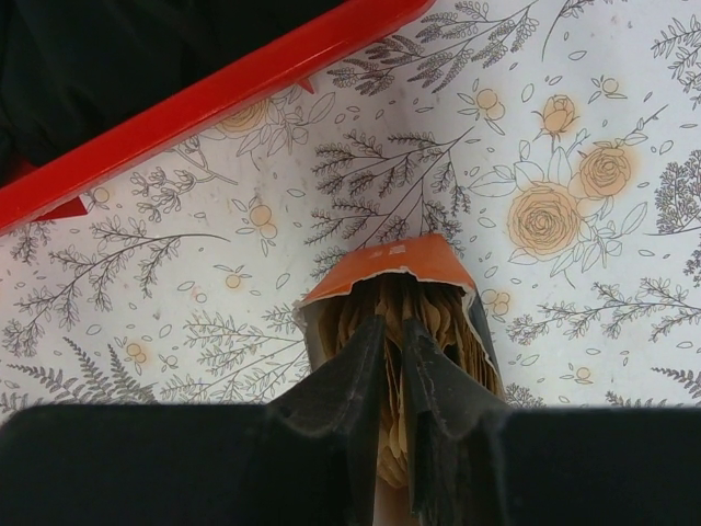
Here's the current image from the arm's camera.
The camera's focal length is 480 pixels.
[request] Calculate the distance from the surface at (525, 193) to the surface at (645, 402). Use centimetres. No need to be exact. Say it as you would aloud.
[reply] Fourteen centimetres
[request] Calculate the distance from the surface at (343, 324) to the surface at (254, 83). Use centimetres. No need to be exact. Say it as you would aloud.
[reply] Ten centimetres
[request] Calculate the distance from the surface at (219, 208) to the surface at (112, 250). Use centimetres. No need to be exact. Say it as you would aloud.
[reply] Seven centimetres
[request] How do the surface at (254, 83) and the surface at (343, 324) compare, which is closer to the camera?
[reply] The surface at (343, 324)
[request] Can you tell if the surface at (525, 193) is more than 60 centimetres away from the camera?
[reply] Nope
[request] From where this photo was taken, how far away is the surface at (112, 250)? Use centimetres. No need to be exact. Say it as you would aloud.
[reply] Twenty-nine centimetres
